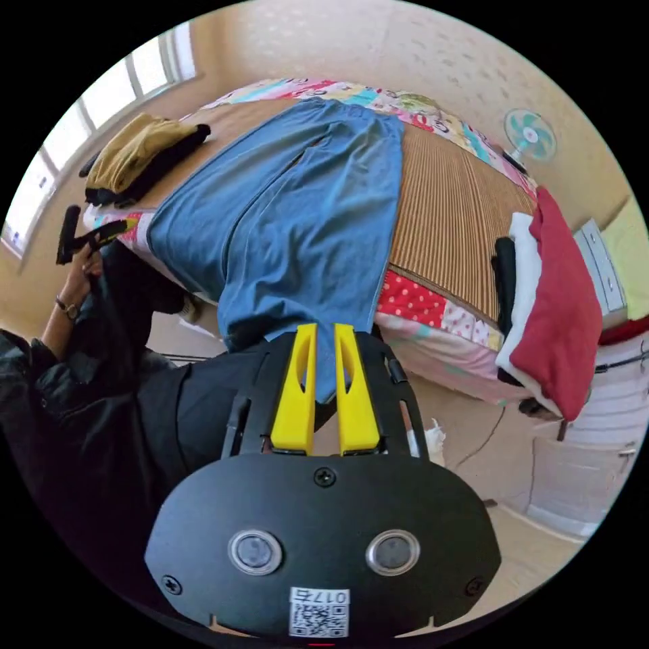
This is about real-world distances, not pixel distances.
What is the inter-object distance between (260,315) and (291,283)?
0.064 meters

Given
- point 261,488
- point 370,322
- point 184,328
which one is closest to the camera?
point 261,488

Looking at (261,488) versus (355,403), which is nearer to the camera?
(261,488)

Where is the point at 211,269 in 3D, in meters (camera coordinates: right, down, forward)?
(-0.206, -0.113, 0.297)

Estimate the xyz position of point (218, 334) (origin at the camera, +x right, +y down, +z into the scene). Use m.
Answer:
(-0.561, 0.012, 0.903)

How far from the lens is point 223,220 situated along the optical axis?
267 mm

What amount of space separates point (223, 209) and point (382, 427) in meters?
0.385

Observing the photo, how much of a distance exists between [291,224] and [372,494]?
31.1 cm

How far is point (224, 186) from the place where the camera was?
276mm

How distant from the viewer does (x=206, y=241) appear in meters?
0.271

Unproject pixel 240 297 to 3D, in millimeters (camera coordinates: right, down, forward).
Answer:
(-130, -53, 272)

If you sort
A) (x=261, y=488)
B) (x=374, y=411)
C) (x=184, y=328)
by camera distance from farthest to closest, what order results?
(x=184, y=328) → (x=374, y=411) → (x=261, y=488)

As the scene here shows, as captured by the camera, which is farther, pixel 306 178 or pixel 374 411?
pixel 306 178

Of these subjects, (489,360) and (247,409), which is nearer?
(247,409)

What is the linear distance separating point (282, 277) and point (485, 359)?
1.243 ft

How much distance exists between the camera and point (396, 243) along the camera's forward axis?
277 millimetres

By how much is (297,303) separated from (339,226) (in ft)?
0.441

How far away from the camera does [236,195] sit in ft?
0.905

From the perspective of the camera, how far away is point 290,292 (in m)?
0.275

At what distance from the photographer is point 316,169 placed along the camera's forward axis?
12.03 inches

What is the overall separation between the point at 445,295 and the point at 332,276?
0.599 feet

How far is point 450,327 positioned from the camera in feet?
0.859

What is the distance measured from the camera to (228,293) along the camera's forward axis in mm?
284
